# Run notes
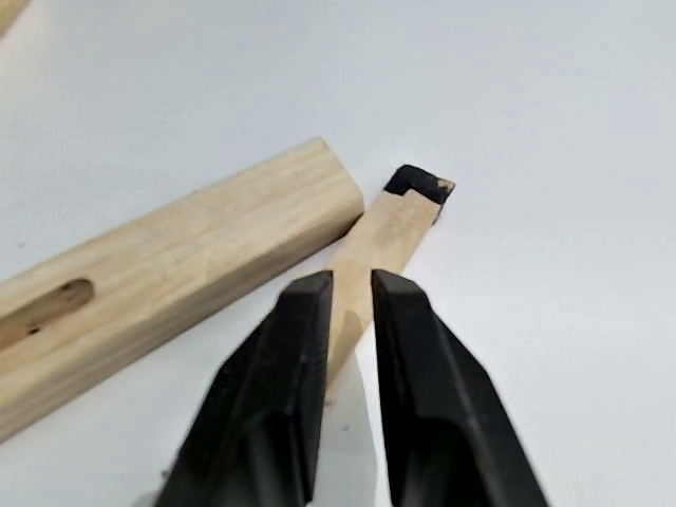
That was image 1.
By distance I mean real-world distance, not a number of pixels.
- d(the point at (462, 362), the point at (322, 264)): 8.2 cm
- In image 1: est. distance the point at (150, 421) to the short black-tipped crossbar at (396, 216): 11.7 cm
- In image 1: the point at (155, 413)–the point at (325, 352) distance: 6.7 cm
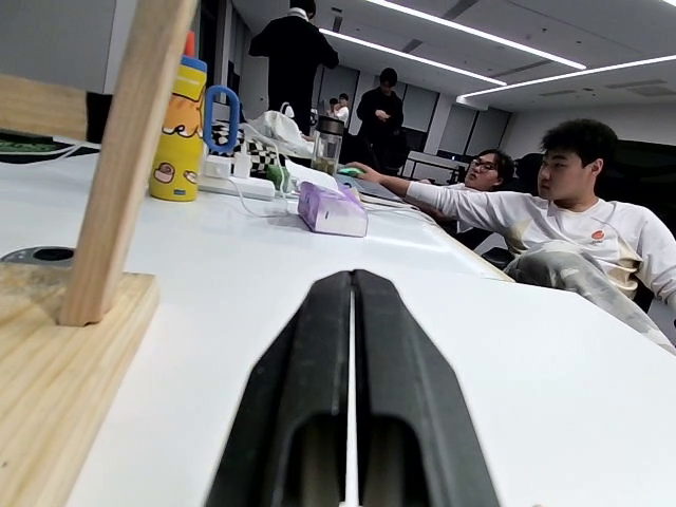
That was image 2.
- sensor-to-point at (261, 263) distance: 35.5 cm
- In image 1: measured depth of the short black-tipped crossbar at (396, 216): 13.8 cm
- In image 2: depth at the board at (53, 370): 13.9 cm
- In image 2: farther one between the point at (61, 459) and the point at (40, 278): The point at (40, 278)
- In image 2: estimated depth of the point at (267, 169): 77.1 cm
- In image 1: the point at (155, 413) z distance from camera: 10.6 cm
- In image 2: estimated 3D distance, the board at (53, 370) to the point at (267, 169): 69.4 cm
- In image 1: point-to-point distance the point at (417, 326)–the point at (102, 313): 9.8 cm
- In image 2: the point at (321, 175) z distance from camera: 57.0 cm
